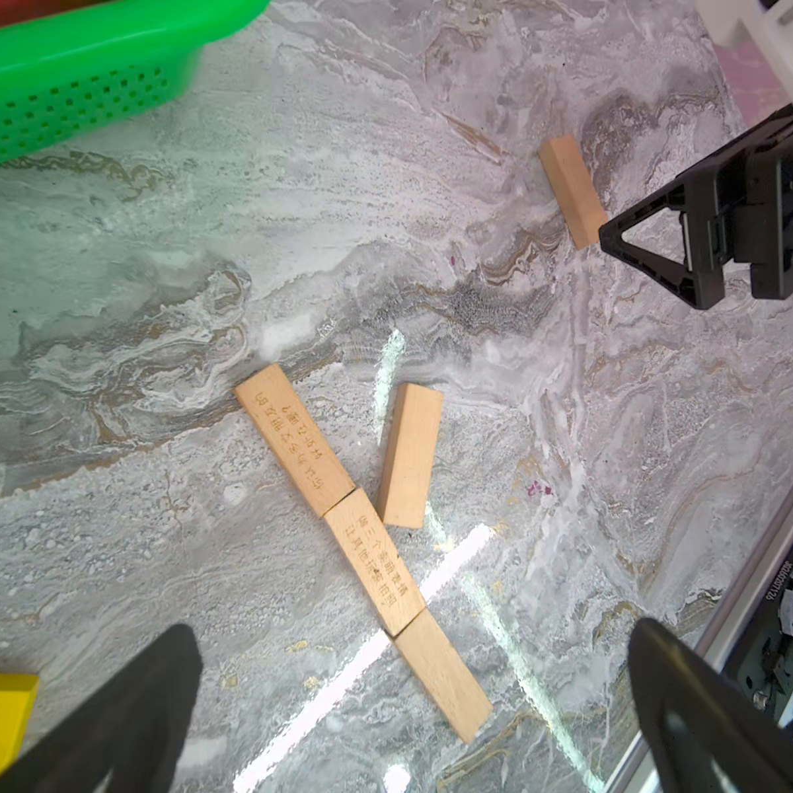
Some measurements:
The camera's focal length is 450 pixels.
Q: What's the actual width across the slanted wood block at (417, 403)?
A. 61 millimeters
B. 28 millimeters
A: B
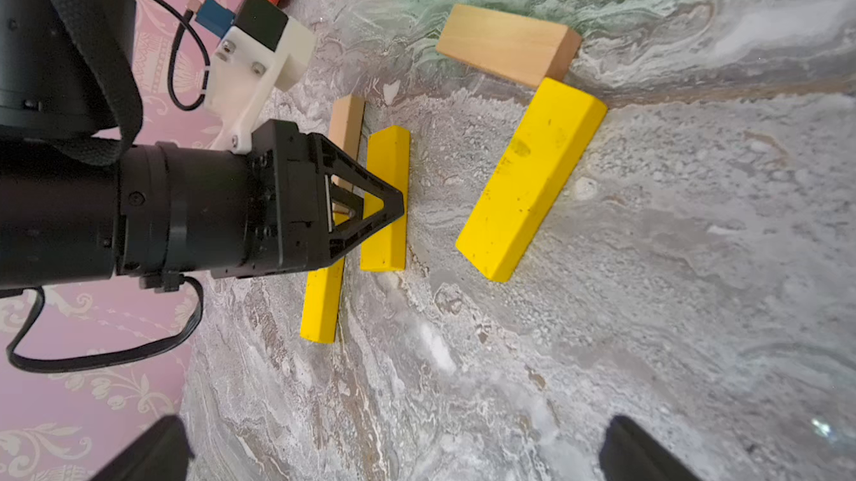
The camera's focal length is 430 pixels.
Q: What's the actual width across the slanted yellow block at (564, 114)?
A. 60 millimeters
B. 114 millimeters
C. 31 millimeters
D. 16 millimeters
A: C
